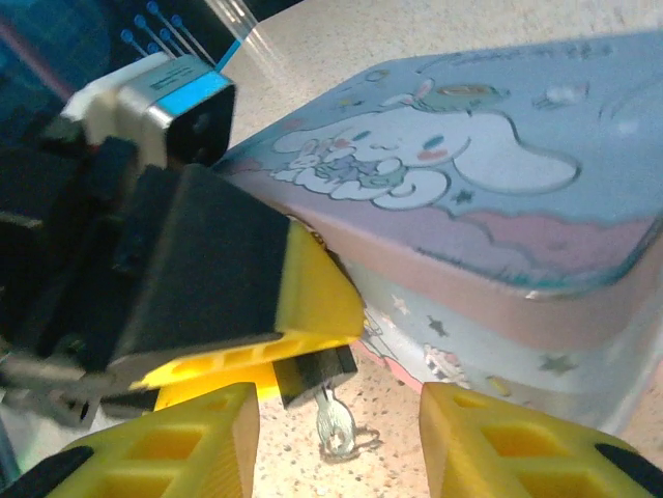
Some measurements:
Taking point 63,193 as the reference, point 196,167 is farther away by 2.7 cm.
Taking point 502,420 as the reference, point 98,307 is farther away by 2.3 cm.
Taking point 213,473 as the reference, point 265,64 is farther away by 52.3 cm.
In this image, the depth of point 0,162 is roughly 8.5 cm.
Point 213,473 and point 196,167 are 8.0 cm apart.
